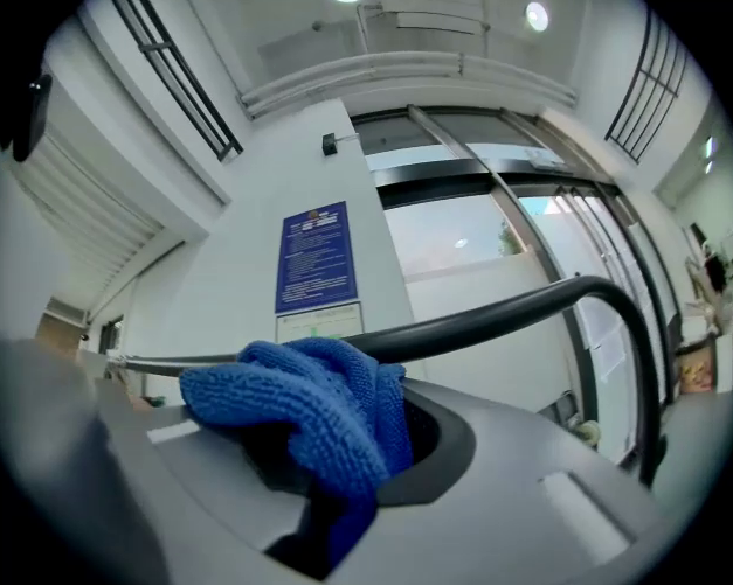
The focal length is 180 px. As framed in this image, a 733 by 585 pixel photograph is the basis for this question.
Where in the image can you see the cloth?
[308, 402]

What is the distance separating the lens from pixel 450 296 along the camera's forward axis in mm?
834

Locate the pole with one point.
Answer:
(495, 320)

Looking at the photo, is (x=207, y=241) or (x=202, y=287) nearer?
(x=202, y=287)

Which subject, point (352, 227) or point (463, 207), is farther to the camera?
point (463, 207)

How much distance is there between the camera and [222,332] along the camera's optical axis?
0.586 meters

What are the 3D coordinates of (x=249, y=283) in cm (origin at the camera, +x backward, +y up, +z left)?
(-64.0, 3.6, 47.3)

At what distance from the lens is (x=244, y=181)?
3.318ft

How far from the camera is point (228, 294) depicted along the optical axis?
0.645 metres

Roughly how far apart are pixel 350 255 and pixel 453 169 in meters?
1.081

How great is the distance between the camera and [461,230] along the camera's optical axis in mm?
994

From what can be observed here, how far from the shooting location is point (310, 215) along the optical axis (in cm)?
70.7

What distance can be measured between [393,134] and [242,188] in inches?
71.12

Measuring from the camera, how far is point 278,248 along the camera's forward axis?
0.672m

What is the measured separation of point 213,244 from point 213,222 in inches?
8.93

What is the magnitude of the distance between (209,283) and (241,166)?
3.963 feet

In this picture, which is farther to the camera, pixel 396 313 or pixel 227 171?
pixel 227 171

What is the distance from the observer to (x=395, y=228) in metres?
1.062

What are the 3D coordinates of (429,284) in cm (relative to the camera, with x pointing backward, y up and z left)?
(-87.1, 4.1, -32.2)
